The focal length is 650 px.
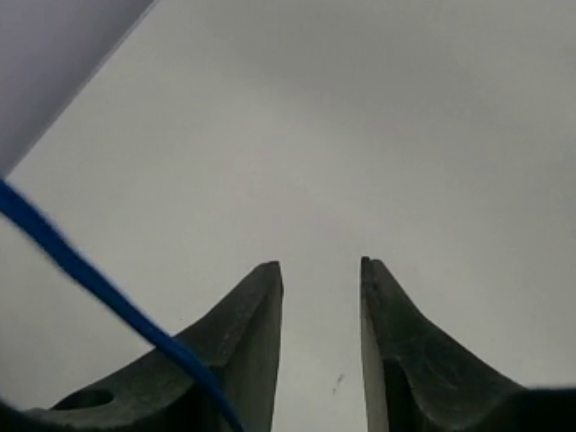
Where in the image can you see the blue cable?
[12,212]

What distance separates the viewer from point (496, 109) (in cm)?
37.4

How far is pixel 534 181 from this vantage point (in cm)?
34.0

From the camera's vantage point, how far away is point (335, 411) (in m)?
0.35

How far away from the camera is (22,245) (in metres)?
0.57

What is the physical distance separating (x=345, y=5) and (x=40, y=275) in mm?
323

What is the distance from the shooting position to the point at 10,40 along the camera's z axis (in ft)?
2.17

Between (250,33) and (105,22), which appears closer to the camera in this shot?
(250,33)

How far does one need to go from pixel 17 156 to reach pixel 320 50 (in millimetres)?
361

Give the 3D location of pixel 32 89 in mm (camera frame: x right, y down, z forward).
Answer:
(-266, -132, 693)

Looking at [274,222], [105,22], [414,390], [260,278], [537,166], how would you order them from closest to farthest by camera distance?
[414,390], [260,278], [537,166], [274,222], [105,22]

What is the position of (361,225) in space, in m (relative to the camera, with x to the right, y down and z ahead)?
(0.045, 0.006, 0.391)

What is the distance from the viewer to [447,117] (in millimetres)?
391

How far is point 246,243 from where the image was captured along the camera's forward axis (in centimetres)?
43.5

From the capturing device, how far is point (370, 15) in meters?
0.47

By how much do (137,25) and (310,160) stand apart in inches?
12.28

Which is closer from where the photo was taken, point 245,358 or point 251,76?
point 245,358

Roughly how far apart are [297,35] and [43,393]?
12.68 inches
